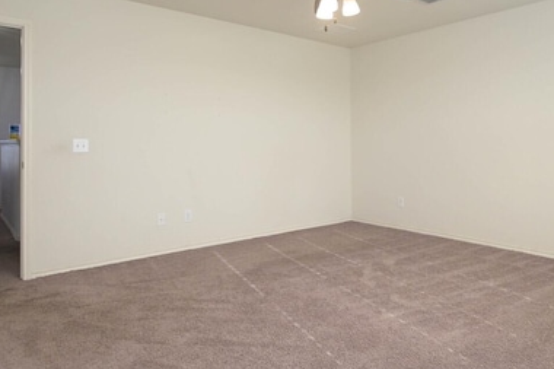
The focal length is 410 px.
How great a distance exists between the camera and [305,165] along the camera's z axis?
5.42m

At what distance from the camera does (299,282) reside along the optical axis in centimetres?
346

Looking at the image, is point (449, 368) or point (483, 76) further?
point (483, 76)

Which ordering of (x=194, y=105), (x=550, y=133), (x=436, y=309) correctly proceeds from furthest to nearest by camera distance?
(x=194, y=105), (x=550, y=133), (x=436, y=309)

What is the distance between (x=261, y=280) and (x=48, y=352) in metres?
1.50

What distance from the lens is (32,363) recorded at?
2.42 meters

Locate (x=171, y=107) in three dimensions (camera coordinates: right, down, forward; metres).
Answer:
(-1.07, -0.82, 4.37)

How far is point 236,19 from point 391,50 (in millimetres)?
2046

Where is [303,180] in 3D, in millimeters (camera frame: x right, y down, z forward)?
(375, -75, 5412)

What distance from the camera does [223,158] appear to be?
187 inches

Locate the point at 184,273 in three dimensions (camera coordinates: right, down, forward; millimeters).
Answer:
(-772, 743, 3796)

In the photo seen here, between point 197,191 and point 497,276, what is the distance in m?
3.05

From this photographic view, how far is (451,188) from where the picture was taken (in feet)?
15.2

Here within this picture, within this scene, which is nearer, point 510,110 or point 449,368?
point 449,368

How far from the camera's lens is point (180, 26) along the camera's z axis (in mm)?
4318

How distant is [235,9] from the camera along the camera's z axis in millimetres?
4127

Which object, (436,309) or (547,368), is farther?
(436,309)

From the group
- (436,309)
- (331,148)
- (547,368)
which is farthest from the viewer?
(331,148)

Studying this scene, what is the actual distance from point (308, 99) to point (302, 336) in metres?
3.48

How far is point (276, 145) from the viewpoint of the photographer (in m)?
5.14

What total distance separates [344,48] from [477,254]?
129 inches

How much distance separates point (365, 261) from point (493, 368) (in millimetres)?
1886

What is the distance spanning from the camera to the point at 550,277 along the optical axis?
10.8ft
